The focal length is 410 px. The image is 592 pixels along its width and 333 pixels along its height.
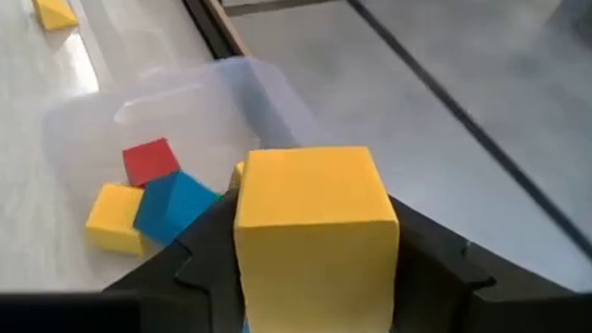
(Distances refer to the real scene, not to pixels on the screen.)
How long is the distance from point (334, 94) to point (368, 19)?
22.68 inches

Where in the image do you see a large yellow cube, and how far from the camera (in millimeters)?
(316,215), 81 millimeters

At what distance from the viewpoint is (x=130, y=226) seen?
22.5cm

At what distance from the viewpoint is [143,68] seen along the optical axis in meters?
0.346

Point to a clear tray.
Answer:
(88, 126)

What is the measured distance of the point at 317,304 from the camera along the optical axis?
0.087 m

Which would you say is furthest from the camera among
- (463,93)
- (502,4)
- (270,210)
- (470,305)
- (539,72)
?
(502,4)

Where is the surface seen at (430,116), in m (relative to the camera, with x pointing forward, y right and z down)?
(1.565, 0.499, -0.190)

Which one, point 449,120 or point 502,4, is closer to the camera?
point 449,120

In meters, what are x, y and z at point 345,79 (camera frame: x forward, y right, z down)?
(1.582, 0.185, -0.335)

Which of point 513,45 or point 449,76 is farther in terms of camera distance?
point 513,45

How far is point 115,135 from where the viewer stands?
30.1cm

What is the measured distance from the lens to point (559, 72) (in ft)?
6.443

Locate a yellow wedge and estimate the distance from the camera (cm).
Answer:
[50, 5], 33.5 cm

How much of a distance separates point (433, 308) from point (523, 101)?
6.396ft

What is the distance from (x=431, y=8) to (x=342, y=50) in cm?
70.2

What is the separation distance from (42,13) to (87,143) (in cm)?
14.1

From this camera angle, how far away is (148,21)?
1.254ft

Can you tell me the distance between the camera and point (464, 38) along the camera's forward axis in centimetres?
196.5

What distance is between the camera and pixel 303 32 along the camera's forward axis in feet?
5.610
